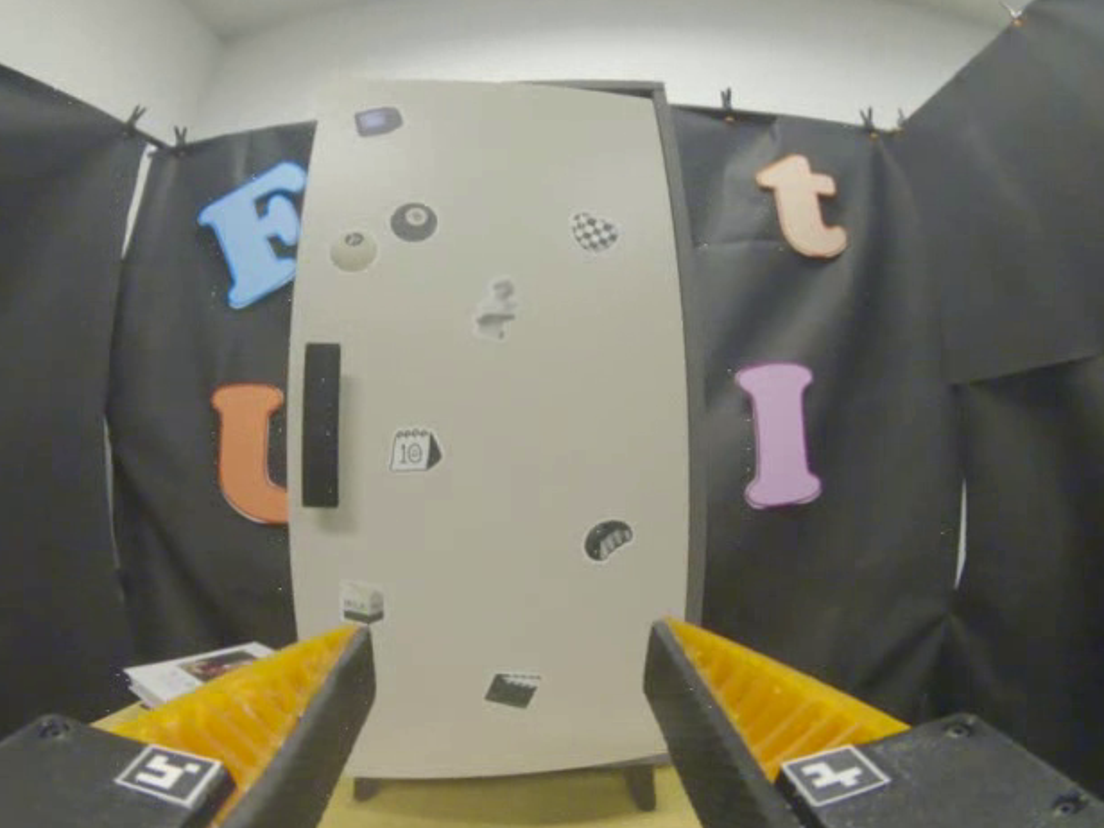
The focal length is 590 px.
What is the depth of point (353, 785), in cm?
59.9
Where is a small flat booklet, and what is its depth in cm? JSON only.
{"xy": [196, 671], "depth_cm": 72.3}
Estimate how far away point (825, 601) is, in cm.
99.6
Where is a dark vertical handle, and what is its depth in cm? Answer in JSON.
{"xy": [321, 425], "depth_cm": 45.1}
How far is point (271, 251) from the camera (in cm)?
115.0
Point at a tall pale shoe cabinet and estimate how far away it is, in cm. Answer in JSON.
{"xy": [500, 465], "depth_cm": 48.7}
